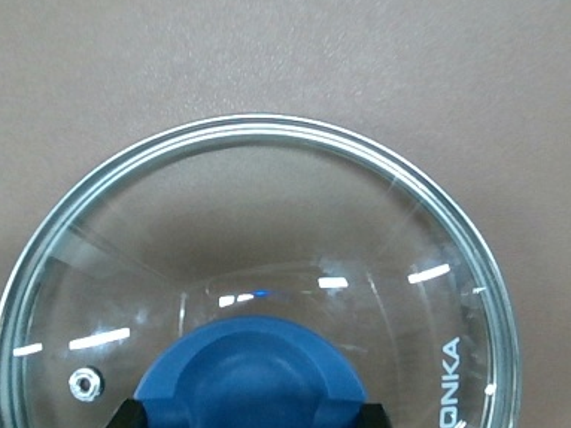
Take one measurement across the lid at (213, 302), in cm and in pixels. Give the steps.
Real size ≈ 16.4 cm
Edge pixels: (4, 294), (512, 315)
Size in pixels = √((512 − 4)² + (315 − 294)²) = 508 px
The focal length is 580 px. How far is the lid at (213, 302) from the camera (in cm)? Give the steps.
Distance = focal length × real size ÷ size in pixels = 580 × 16.4 ÷ 508 = 18.7 cm
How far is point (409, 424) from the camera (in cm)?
19.7
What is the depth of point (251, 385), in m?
0.145
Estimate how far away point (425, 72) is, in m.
0.206
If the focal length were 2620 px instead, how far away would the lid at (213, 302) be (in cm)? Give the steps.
Distance = focal length × real size ÷ size in pixels = 2620 × 16.4 ÷ 508 = 84.6 cm
